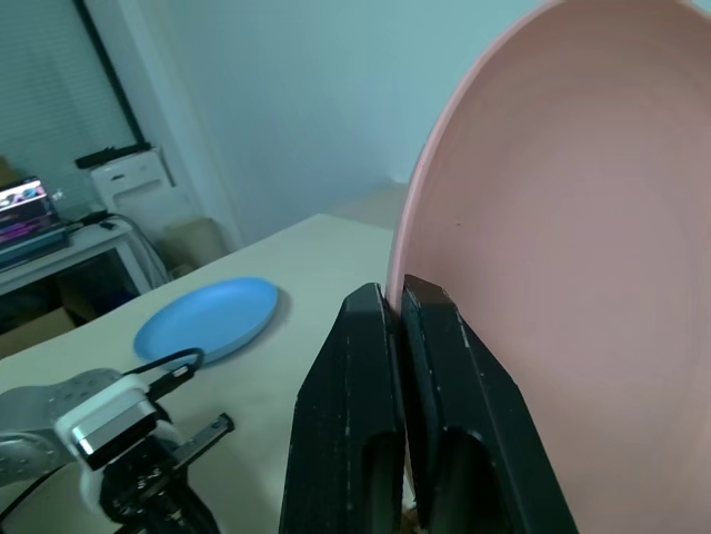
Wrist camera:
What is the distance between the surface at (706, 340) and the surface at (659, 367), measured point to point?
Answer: approx. 0.9 inches
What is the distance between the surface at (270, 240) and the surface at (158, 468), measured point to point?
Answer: approx. 24.1 inches
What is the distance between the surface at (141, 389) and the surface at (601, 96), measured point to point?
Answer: approx. 10.4 inches
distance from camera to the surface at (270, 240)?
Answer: approx. 33.5 inches
